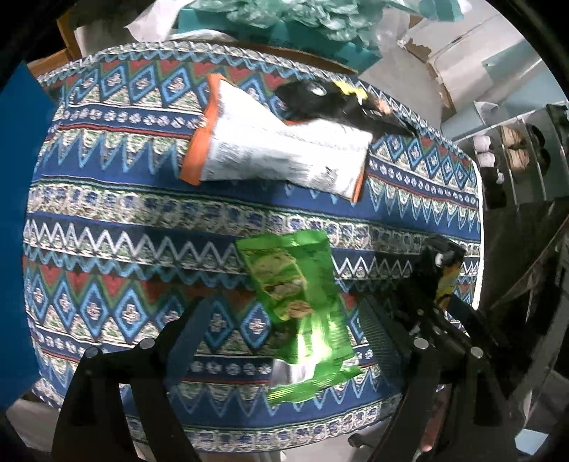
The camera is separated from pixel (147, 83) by 5.4 in.
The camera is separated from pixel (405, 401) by 1.7 in.
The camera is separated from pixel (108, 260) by 5.2 in.
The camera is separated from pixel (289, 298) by 5.6 in.
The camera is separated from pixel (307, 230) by 7.6 in.
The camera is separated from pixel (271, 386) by 5.2 in.
